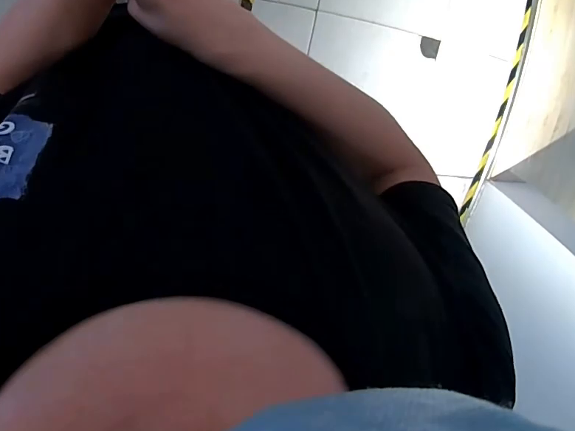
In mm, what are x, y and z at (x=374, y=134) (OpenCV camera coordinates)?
(85, -74, 429)

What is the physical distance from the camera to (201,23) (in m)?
0.34

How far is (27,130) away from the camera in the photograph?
0.23 meters

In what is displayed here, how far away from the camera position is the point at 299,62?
394 mm

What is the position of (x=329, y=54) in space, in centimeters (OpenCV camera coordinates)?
(16.3, -54.6, 151.5)

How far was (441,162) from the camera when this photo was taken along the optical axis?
1842 millimetres

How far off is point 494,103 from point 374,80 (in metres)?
0.63

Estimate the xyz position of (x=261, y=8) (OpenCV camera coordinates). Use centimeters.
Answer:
(-5.9, -64.8, 133.3)

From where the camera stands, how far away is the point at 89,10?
1.069 ft

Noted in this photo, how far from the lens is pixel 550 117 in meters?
1.81

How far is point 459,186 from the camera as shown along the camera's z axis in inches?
74.90

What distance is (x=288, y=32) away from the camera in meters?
1.40

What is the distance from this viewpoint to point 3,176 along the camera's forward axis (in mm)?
206
